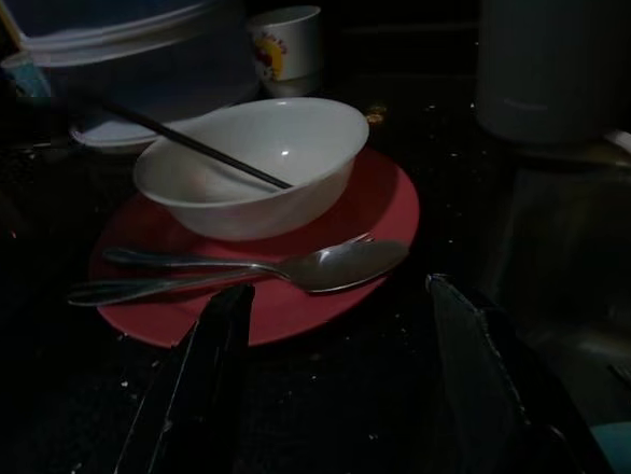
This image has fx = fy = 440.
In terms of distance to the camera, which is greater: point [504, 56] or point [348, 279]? point [504, 56]
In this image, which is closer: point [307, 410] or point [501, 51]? point [307, 410]
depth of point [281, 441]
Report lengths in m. 0.178 metres
